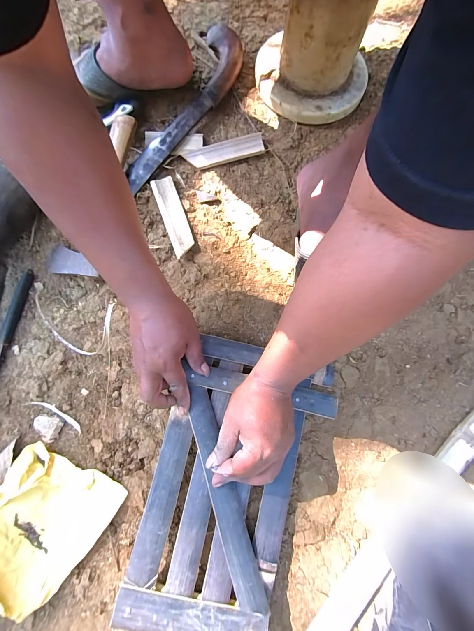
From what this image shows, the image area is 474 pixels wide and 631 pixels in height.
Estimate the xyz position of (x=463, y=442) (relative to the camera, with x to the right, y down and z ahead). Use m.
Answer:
(0.316, 0.179, 0.385)

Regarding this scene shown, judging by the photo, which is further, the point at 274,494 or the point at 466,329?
the point at 466,329

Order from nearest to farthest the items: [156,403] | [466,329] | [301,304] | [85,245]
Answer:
[301,304]
[85,245]
[156,403]
[466,329]

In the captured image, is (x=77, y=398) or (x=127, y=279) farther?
(x=77, y=398)

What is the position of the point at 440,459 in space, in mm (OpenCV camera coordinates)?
(283, 202, 384)

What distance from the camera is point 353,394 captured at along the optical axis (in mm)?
409

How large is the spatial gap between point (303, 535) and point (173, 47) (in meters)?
0.727

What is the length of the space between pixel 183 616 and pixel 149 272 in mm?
393

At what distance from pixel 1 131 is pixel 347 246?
27.7 cm

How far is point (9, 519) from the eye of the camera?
352 mm

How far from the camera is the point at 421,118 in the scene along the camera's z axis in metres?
0.139

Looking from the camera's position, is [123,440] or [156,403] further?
[123,440]

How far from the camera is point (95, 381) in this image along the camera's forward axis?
15.65 inches

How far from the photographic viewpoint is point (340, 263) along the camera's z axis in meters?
0.212

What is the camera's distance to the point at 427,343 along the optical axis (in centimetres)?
43.5

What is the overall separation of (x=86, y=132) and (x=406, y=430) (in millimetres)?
527

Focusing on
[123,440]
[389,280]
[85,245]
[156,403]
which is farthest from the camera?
[123,440]

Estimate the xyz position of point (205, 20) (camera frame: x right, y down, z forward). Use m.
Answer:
(-0.062, -0.566, 0.545)

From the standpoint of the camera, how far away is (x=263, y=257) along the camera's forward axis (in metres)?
0.460

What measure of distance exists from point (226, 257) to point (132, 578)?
441 millimetres

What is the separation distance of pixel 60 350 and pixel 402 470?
1.703 ft

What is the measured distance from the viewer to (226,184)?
1.571 ft

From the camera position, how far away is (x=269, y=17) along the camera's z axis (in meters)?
0.558
